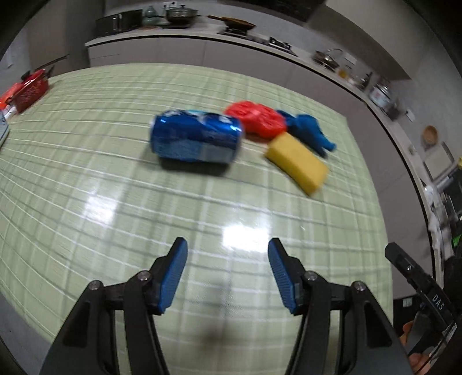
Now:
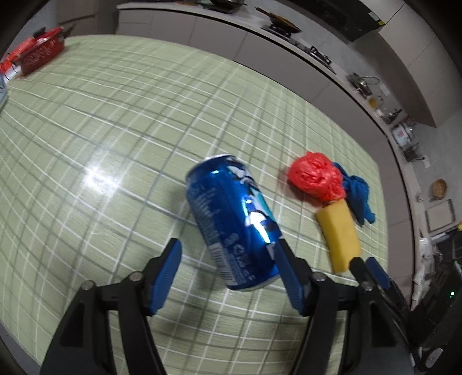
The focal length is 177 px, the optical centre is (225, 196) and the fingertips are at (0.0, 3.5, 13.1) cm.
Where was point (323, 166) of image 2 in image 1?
[250, 106]
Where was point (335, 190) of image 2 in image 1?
[269, 122]
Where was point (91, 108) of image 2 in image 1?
[78, 116]
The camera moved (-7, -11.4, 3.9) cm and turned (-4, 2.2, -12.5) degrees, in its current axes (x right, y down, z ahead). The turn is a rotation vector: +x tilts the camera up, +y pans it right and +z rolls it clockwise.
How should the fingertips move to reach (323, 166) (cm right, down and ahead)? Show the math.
Same point in image 1: (250, 106)
Lens distortion: too large to triangulate
Depth by eye ≈ 21.4 cm
Right of the camera ≈ 13.5 cm
Down from the camera ≈ -4.1 cm
From the fingertips = (right, down, depth) − fingertips = (13.5, -4.1, 21.4) − (0.0, 3.5, 13.1) = (13.5, -7.6, 8.3) cm
Would the fingertips close on that exact spot? no
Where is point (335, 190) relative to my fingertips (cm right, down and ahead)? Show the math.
Same point in image 1: (269, 122)
Lens distortion: too large to triangulate
Depth by eye ≈ 21.7 cm
Right of the camera ≈ 15.7 cm
Down from the camera ≈ -0.9 cm
From the fingertips = (right, down, depth) − fingertips = (15.7, -0.9, 21.7) − (0.0, 3.5, 13.1) = (15.7, -4.4, 8.6) cm
Would the fingertips close on that exact spot? no
